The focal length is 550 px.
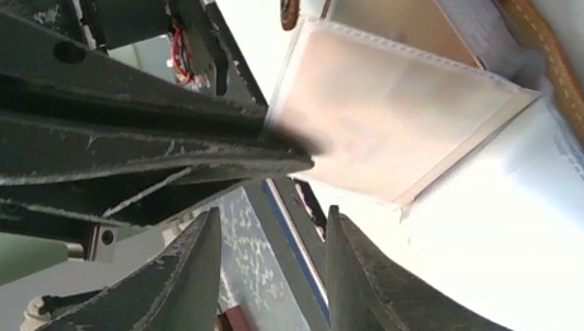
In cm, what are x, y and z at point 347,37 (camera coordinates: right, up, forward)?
(1.3, 3.0, 13.0)

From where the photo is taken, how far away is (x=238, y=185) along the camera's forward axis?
0.200 metres

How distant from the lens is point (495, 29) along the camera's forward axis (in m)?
0.127

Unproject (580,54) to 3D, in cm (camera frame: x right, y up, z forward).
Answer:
(6.2, 2.4, 11.9)

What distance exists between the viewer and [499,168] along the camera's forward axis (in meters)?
0.142

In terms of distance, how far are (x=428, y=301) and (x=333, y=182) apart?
10.9cm

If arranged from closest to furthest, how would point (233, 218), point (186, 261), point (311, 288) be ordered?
point (186, 261) → point (311, 288) → point (233, 218)

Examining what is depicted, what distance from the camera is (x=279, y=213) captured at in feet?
1.271

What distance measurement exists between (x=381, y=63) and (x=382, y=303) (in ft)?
0.225

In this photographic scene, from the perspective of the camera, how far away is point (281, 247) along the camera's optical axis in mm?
409

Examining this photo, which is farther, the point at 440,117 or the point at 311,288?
the point at 311,288

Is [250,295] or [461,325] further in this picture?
[250,295]

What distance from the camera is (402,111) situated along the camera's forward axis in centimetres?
14.7

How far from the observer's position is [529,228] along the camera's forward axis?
143 millimetres

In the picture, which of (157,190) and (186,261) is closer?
(186,261)

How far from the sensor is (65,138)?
0.525ft

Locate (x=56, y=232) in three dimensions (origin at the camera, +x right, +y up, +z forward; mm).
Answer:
(-87, -24, 199)

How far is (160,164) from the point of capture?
168mm

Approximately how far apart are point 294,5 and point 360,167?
0.190 ft

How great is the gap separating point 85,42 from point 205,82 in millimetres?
91

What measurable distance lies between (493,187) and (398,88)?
37mm

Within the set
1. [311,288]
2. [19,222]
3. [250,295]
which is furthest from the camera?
[250,295]

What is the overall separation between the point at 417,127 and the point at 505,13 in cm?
3.8
